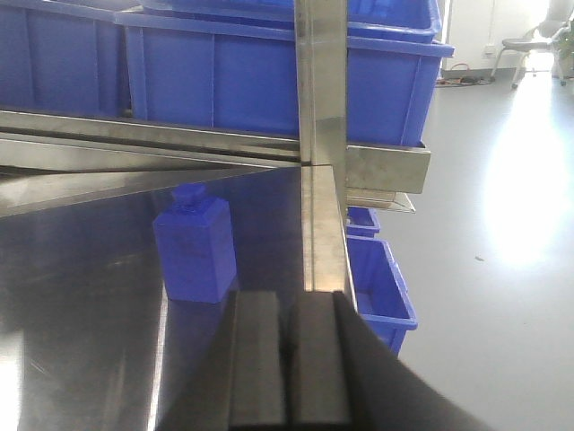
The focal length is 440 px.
Tell me the width of the blue block at column 194, row 233 in the real world. (in mm) Tell me briefly.
Answer:
Just about 56 mm.
What is the length of the blue block at column 194, row 233 at its widest or tallest, whichever is longer, in mm? Tell me briefly.
Answer:
About 89 mm, I think.
